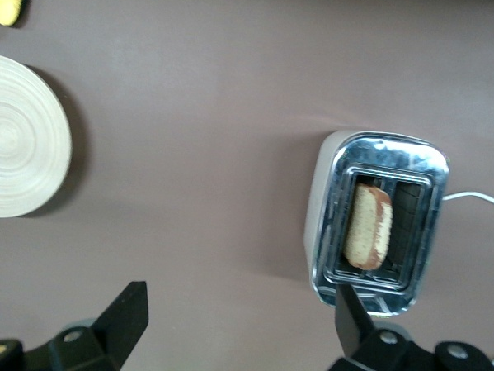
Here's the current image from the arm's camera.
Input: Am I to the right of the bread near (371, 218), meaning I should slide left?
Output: No.
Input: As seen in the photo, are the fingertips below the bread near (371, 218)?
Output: Yes.
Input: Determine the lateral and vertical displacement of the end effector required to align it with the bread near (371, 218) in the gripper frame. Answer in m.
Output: 0.142 meters to the right, then 0.021 meters down.
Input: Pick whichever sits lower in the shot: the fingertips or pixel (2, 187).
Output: The fingertips.
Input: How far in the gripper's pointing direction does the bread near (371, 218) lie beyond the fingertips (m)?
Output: 0.225 meters.
